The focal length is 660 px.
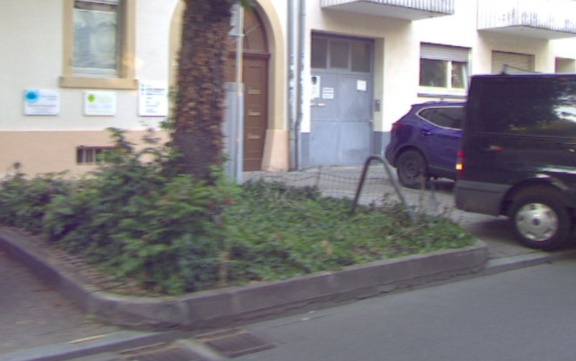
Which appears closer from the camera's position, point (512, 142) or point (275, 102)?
point (512, 142)

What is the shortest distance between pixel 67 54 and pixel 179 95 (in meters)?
6.08

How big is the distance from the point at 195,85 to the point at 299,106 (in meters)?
8.74

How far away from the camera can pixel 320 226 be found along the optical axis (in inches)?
283

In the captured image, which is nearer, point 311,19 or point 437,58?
point 311,19

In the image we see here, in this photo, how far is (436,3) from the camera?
49.9ft

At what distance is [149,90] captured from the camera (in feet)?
39.3

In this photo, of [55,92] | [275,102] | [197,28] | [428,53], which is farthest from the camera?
[428,53]

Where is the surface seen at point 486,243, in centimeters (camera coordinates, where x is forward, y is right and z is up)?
(803, 223, -67)

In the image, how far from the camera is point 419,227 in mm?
7275

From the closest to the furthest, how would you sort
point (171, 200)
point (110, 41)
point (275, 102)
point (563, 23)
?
1. point (171, 200)
2. point (110, 41)
3. point (275, 102)
4. point (563, 23)

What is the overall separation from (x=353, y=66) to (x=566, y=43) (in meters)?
8.79

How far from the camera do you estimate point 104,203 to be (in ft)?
18.5

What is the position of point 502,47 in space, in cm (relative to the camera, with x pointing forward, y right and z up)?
(1938, 601, 364)

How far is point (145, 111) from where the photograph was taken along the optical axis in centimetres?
1193

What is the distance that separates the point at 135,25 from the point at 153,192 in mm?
7021

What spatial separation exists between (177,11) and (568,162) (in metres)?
4.82

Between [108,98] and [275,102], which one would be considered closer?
[108,98]

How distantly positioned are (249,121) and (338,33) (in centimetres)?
324

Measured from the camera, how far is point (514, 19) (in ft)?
57.0

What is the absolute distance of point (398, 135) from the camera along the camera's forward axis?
12.5 meters

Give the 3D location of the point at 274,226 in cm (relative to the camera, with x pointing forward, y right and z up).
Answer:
(720, -16, -47)

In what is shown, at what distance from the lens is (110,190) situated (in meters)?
5.63
